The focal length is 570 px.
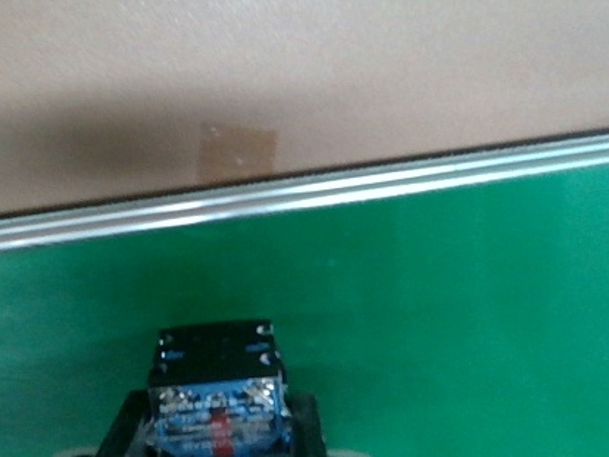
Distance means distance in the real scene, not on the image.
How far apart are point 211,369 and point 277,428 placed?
22mm

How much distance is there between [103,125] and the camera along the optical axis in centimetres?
20.6

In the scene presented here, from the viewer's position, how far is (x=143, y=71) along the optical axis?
0.202 metres

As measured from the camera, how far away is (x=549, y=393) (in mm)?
190

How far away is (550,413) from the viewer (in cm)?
19.3

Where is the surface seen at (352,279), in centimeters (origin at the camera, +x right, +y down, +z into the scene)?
(1.4, 1.5, 16.7)

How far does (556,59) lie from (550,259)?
0.309 feet

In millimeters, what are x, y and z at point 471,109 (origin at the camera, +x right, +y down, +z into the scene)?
(65, -47, 227)

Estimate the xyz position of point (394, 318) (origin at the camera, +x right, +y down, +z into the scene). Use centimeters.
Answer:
(2.7, 2.7, 17.3)

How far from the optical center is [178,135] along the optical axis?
212mm

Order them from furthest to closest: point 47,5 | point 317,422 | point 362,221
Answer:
point 47,5
point 362,221
point 317,422

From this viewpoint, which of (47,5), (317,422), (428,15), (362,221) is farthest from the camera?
(428,15)

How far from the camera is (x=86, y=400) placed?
0.166m

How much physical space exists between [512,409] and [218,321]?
10.1cm

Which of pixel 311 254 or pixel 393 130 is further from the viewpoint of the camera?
pixel 393 130

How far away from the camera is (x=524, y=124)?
233mm

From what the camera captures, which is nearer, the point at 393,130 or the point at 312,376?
the point at 312,376

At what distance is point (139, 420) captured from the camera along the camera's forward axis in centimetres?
13.9

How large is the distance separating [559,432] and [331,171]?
121 mm

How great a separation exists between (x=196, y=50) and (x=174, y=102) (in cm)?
2.0

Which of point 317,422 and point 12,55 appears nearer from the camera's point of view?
point 317,422

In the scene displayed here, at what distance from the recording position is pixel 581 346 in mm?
186
